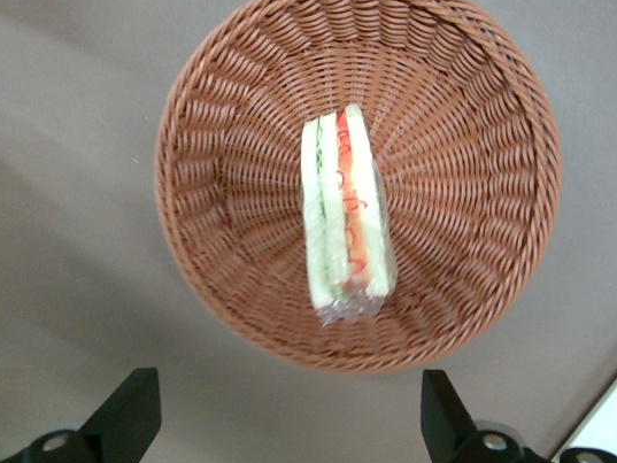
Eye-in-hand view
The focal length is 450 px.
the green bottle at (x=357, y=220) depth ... green bottle not visible
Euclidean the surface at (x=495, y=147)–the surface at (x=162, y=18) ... 11.1 in
